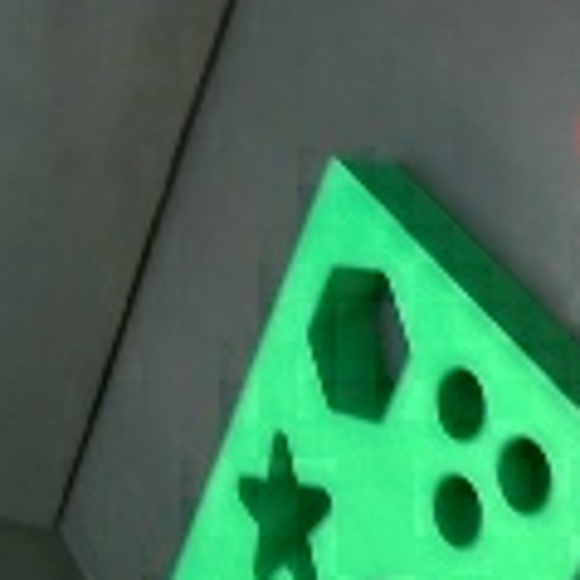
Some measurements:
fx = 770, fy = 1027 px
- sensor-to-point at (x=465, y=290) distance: 0.294 metres
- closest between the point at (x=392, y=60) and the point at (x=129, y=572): the point at (x=392, y=60)
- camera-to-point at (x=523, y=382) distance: 0.278 metres
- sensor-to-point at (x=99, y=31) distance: 0.429 metres
